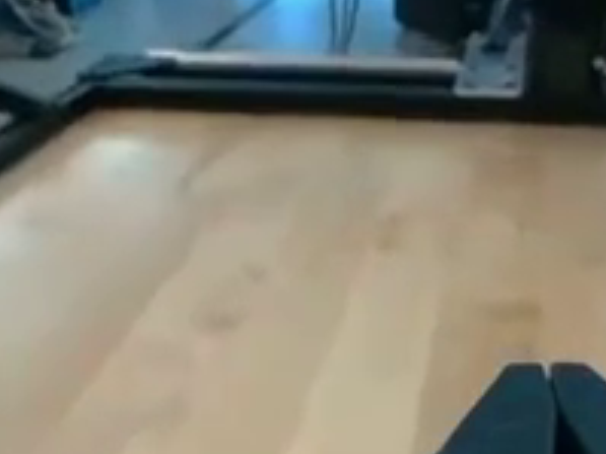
point-to-point distance the point at x=50, y=47–the point at x=336, y=345 (inches): 141.1
closest to lens, the point at x=266, y=452 or the point at x=570, y=230: point at x=266, y=452
the point at x=50, y=47 observed depth (inches): 151.0
the point at x=156, y=245 range from camera (inches): 21.9
camera-to-point at x=336, y=345 distance (inches): 17.5
